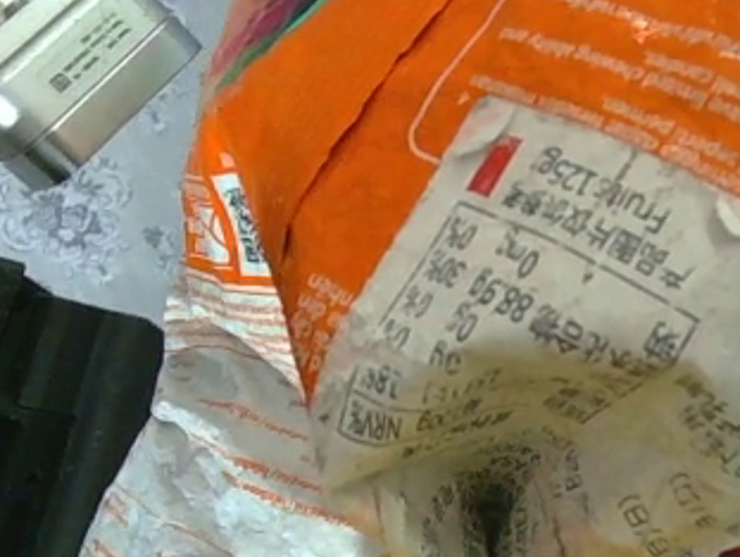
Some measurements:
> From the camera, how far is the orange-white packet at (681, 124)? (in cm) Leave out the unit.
6.3
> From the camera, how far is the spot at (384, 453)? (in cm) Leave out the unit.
7.3
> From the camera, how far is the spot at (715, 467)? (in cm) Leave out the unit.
6.4
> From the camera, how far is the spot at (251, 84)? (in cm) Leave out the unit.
8.7
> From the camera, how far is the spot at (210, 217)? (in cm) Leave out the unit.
11.0
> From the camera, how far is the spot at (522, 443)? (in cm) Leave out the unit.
7.3
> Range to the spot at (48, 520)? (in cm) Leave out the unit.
17.4
